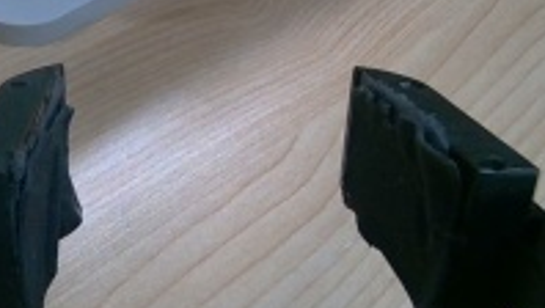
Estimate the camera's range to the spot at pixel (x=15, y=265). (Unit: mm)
roughly 73 millimetres

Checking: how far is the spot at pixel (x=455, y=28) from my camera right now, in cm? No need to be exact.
roughly 24 centimetres

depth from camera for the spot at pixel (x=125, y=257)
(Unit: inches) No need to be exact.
roughly 6 inches

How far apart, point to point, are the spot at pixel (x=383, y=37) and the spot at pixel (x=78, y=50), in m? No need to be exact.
roughly 0.11 metres

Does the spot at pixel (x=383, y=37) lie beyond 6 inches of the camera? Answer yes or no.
yes

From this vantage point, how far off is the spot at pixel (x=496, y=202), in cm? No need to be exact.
roughly 7 centimetres

